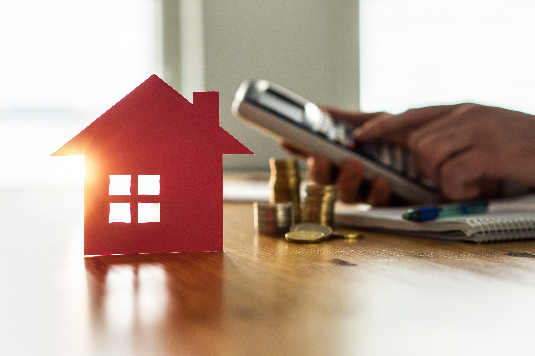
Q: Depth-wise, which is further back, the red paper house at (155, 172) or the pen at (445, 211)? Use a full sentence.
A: In this photo, of the red paper house at (155, 172) and the pen at (445, 211), the more distant one is the pen.
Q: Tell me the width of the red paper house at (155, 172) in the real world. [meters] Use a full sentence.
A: The width of the red paper house at (155, 172) is 0.086 meters.
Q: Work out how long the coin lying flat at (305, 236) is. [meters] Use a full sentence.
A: The true length of the coin lying flat at (305, 236), not its pixel size, is 0.023 meters.
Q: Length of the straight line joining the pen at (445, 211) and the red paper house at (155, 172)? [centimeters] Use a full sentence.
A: The pen at (445, 211) and the red paper house at (155, 172) sit about 18.3 centimeters from each other.
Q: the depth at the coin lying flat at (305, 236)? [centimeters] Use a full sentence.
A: The depth of the coin lying flat at (305, 236) is 35.4 centimeters.
